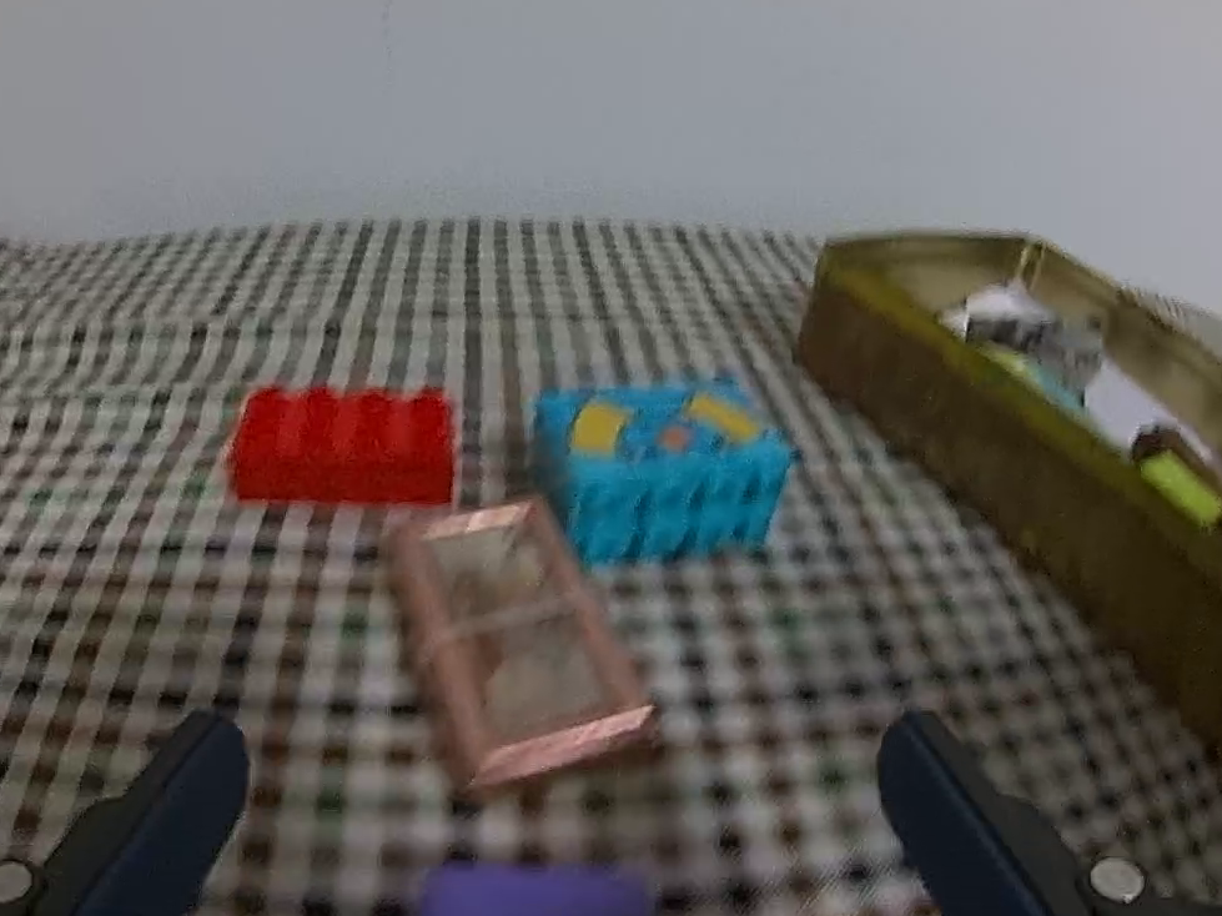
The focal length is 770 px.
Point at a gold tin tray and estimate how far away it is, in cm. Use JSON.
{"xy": [1082, 548], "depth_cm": 19.5}
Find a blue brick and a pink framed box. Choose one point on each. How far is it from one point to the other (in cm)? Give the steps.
Blue brick: at (660, 473), depth ≈ 18.8 cm
Pink framed box: at (521, 660), depth ≈ 15.6 cm
Difference in the image plane ≈ 5.1 cm
Depth difference = 18.8 − 15.6 = 3.2 cm
Distance = √(difference in the image plane² + depth difference²) = √(5.1² + 3.2²) = 6.0 cm
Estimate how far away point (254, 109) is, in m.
0.33
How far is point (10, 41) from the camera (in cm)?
26.9
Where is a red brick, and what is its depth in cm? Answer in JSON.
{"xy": [346, 444], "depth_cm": 20.0}
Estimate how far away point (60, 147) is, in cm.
31.7
